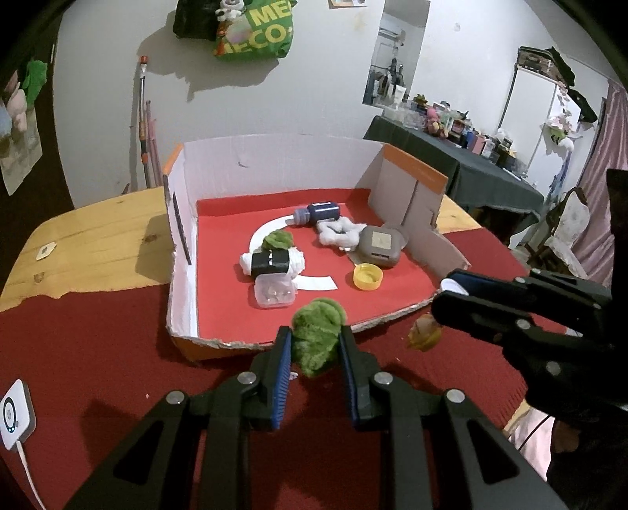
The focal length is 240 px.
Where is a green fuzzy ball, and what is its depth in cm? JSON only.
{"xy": [317, 323], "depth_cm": 11.0}
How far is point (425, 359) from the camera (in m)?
0.20
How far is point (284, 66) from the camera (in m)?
0.82
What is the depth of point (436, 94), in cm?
102.8
